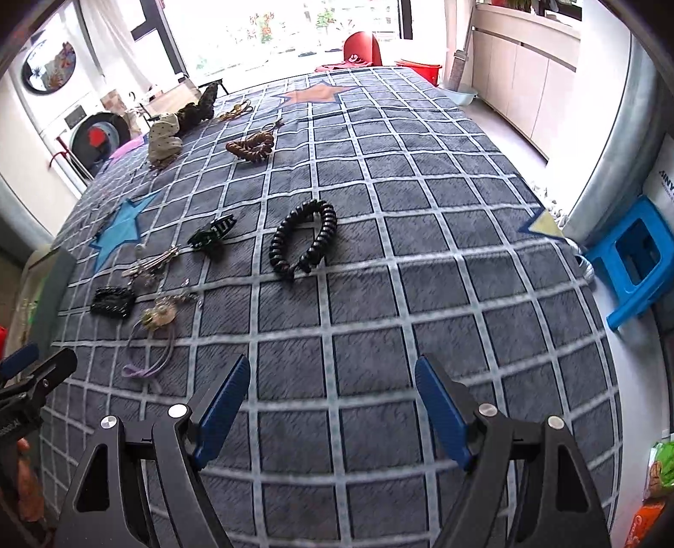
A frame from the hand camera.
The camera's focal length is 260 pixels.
- What's the z-distance of point (412, 464) from the camera? Roughly is fine. Don't use digits.
- four inches
- distance point (286, 265) and point (296, 431)
Roughly is fine. Don't use digits.
- four inches
- Could you estimate how far point (286, 265) is from the camera? Roughly is fine. Don't use digits.
- six inches
- Range to point (296, 431)? Roughly is fine. Don't use digits.
- four inches
- Tell me the distance between point (167, 274) and point (314, 493). Roughly is fine. Don't use digits.
- seven inches
- Which object has the greater depth, point (545, 334) or point (314, 493)?
- point (545, 334)
